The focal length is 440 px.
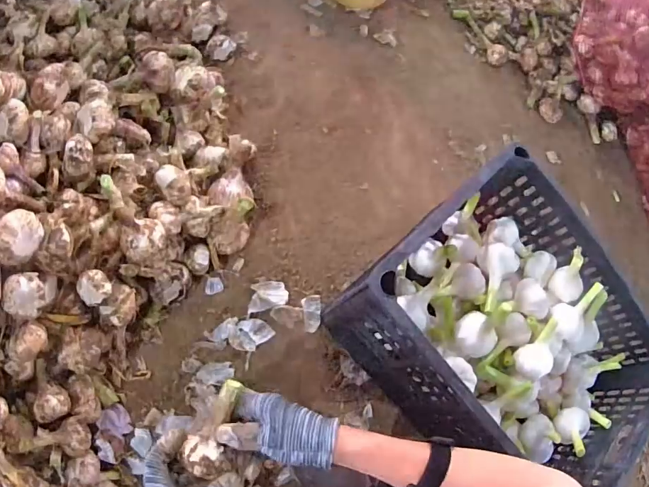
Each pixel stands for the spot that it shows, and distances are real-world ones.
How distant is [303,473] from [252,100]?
0.589m

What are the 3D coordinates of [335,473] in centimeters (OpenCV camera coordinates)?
(1.6, 29.5, 50.6)

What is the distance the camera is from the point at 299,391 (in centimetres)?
59.2

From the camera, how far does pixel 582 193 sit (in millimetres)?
863

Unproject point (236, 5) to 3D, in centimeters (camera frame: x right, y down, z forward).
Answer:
(-18.1, -50.2, 80.7)

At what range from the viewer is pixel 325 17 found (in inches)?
32.11

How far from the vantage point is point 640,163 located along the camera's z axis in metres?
0.875

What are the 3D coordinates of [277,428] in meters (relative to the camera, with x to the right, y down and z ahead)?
(-0.042, 0.168, 0.368)

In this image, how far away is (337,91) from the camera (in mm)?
738

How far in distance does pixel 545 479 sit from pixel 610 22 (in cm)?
92.7

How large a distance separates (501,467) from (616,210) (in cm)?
80.3

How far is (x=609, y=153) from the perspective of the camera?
0.901 metres

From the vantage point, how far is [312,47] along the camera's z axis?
0.764m

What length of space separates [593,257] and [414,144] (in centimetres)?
36.8

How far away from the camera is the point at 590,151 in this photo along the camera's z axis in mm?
884

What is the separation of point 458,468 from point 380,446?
7.9 cm

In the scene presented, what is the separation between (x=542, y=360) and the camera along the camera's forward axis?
1.656 ft
